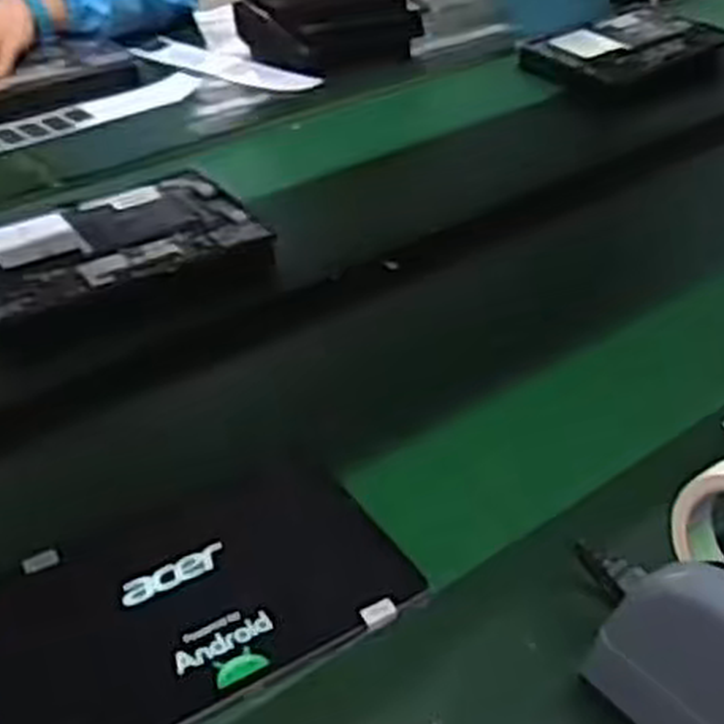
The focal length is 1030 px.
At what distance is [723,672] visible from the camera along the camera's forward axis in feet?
1.573

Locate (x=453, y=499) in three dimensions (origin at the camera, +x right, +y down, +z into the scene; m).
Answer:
(0.069, 0.104, 0.765)

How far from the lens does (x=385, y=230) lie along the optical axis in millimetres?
1518

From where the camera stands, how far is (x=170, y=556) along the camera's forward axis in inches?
26.72

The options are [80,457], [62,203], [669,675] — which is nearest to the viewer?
[669,675]

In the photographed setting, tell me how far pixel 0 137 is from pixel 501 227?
1.822ft

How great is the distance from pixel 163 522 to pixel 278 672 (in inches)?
5.61

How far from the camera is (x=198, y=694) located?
59.7 centimetres

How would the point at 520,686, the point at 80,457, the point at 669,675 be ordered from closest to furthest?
the point at 669,675 → the point at 520,686 → the point at 80,457

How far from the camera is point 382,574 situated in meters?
0.654

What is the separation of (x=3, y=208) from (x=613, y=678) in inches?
28.94

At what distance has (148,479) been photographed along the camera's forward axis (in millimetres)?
726

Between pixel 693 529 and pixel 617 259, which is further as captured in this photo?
pixel 617 259

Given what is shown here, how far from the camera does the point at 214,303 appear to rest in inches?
36.19

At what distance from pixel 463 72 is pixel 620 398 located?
0.755 metres

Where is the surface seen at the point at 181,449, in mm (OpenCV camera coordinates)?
(-123, 63, 743)

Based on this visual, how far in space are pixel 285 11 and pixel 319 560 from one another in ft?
2.793

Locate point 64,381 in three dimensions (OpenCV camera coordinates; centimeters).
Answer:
(-22.4, 1.8, 83.7)

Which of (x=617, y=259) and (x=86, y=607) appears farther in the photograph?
(x=617, y=259)

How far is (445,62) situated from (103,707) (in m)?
1.071

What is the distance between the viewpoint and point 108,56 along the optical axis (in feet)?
4.453

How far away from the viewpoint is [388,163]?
1.476 metres
